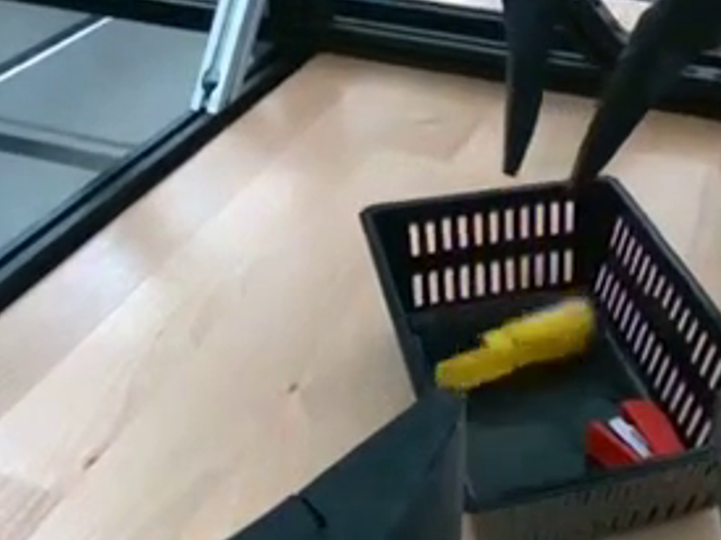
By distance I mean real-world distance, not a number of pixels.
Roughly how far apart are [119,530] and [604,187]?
22.4 cm

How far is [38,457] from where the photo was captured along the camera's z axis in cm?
32.7

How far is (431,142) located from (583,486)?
0.959ft

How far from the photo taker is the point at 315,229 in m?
0.431

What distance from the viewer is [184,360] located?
0.363 m

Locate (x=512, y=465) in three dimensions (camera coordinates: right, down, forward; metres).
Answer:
(0.055, 0.070, 0.300)

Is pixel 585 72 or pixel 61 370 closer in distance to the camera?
pixel 61 370

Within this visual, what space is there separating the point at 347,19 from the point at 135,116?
168.8cm

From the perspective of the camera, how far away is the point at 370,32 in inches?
22.86

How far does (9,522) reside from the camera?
1.002ft

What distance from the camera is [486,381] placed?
333 mm

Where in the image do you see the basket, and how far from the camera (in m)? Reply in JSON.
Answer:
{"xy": [575, 381], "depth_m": 0.330}

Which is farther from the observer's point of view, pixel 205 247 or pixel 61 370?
pixel 205 247

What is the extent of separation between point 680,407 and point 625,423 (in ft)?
0.074

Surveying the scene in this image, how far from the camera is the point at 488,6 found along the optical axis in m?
0.614

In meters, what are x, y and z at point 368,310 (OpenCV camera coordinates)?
(0.005, 0.018, 0.378)

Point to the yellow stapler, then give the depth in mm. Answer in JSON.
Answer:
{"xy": [520, 347], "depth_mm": 331}

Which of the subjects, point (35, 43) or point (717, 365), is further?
point (35, 43)

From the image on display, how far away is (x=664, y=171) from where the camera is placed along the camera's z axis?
1.489 ft
